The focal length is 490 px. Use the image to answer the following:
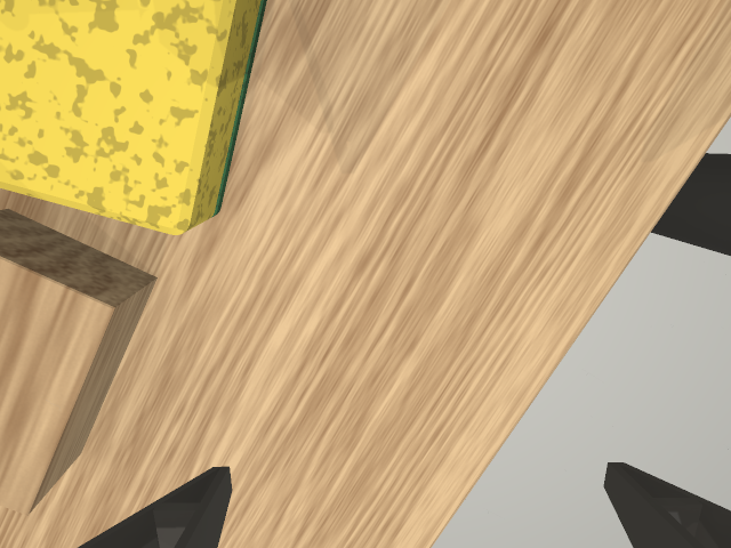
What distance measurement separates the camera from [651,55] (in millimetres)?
136

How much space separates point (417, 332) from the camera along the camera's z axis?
6.07 inches

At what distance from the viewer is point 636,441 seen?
3.567 feet

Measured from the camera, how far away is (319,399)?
0.159 m

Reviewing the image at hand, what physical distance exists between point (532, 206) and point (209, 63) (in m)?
0.095

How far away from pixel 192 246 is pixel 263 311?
0.093 ft

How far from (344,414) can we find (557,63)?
122 millimetres

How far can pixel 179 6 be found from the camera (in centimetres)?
10.0

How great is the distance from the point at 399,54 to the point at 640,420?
1.172 metres

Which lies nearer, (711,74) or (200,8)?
(200,8)

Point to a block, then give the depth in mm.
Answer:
(56, 349), 122 mm

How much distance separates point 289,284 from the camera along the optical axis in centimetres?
14.9

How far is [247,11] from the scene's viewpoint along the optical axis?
0.369 feet

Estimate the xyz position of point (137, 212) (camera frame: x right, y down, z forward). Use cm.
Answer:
(-5.1, -1.4, 11.0)

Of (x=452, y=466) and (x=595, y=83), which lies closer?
(x=595, y=83)

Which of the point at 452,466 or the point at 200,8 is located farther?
the point at 452,466

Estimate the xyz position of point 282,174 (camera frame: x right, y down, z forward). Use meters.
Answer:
(-0.023, -0.028, 0.140)

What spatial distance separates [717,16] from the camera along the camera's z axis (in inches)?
5.26
